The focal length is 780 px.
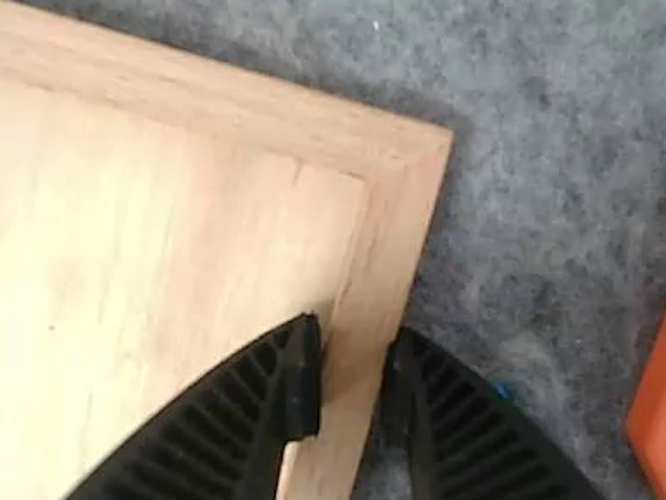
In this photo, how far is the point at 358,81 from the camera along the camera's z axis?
0.117m

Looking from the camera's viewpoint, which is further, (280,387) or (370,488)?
(370,488)

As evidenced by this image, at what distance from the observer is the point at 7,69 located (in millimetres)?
113

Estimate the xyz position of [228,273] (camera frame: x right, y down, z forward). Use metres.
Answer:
(-0.016, 0.004, 0.121)

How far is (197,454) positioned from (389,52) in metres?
0.063

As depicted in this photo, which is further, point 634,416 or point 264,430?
point 634,416

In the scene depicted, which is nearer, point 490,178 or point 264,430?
point 264,430

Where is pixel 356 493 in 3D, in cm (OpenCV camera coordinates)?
(0.4, 4.0, 12.8)

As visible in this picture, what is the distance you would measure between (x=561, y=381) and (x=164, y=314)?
0.063 m

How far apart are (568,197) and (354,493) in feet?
0.193

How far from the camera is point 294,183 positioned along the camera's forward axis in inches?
4.66

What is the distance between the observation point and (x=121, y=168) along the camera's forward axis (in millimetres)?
119

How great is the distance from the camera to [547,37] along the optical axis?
0.114 metres

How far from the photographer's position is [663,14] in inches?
4.45

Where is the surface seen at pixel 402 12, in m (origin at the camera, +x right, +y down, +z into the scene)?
(0.010, -0.035, 0.115)

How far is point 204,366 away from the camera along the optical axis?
124mm

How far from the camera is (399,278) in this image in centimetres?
11.3

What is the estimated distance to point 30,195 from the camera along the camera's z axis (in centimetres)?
12.0

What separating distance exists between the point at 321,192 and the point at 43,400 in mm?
54

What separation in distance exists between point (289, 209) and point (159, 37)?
1.25 inches

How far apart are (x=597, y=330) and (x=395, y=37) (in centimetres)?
5.5
